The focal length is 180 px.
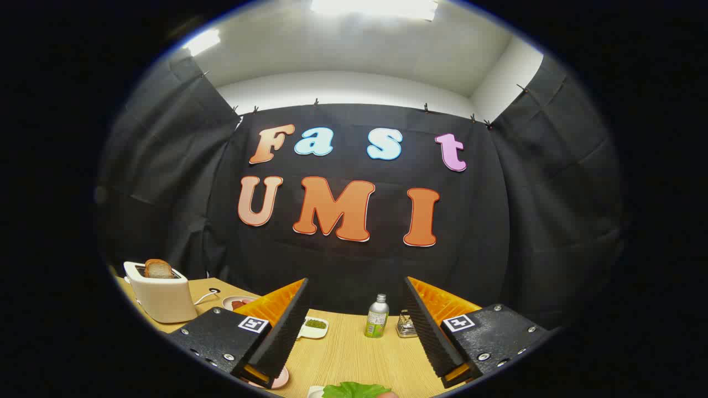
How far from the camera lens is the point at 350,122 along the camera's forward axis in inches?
41.32

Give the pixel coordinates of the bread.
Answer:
(158, 268)

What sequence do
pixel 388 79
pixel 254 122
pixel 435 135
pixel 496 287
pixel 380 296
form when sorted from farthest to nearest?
pixel 388 79, pixel 254 122, pixel 435 135, pixel 496 287, pixel 380 296

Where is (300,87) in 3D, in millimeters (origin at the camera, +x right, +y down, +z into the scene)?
(-601, -1382, 1394)

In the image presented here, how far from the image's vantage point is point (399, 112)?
3.475 feet

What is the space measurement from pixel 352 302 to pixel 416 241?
45.2cm

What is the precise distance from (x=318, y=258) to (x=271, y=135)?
3.229ft

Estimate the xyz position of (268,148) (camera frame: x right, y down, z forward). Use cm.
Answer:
(-60.1, -43.9, 104.3)

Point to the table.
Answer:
(354, 354)

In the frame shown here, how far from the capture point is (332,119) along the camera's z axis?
1.074 meters

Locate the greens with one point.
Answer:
(354, 390)

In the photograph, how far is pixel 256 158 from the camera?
1.027 metres

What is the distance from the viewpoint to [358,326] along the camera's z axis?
0.511 meters

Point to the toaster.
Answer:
(161, 298)

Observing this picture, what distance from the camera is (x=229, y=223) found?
929 mm

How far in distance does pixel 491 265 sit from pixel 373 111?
1286 millimetres

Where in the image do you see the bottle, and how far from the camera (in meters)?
[378, 316], 0.433 meters

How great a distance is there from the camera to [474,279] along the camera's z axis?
2.303ft

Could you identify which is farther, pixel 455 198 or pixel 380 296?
pixel 455 198

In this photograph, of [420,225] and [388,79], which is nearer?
[420,225]

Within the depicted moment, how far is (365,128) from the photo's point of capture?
40.25 inches

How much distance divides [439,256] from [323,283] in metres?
0.570
